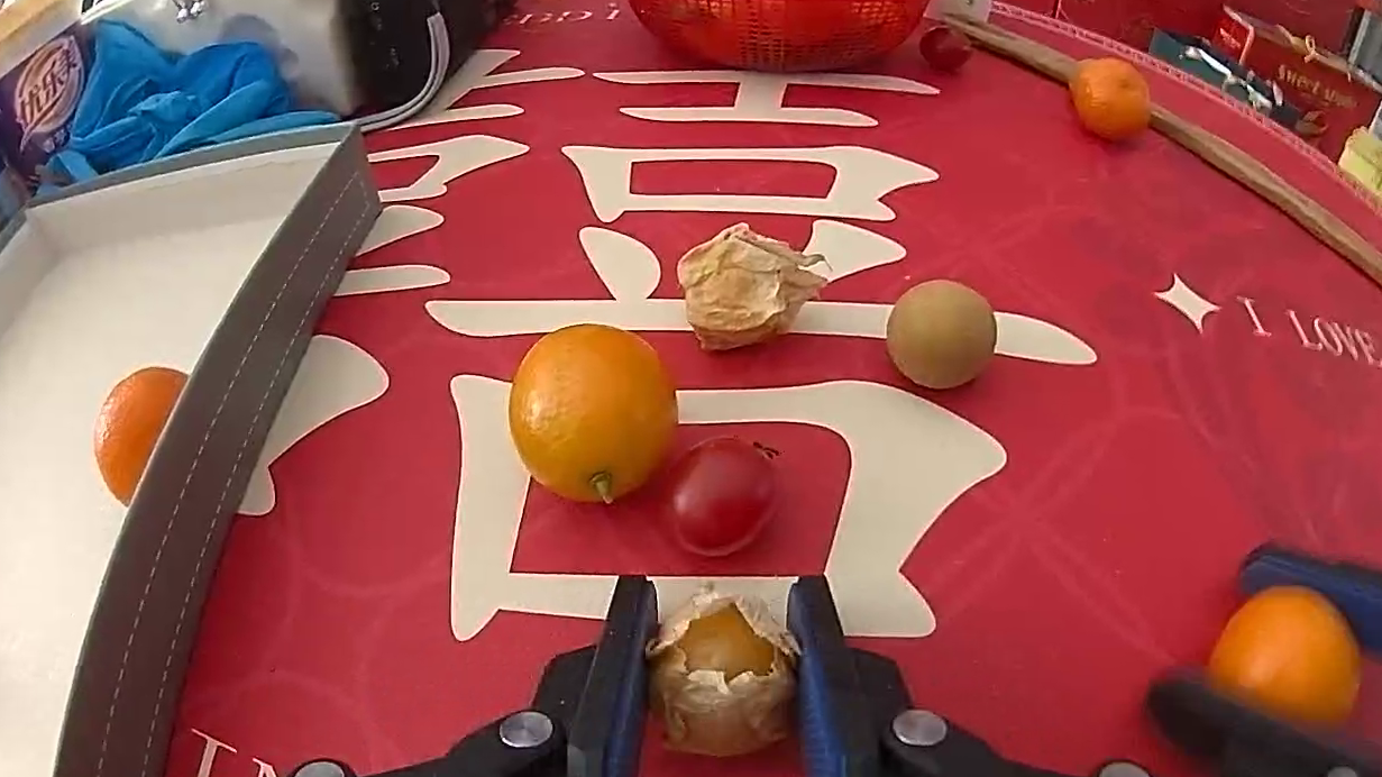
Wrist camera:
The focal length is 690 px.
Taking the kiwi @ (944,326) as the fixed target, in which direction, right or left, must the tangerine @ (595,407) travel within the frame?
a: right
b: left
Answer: a: right
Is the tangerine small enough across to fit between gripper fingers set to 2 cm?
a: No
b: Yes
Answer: a: No
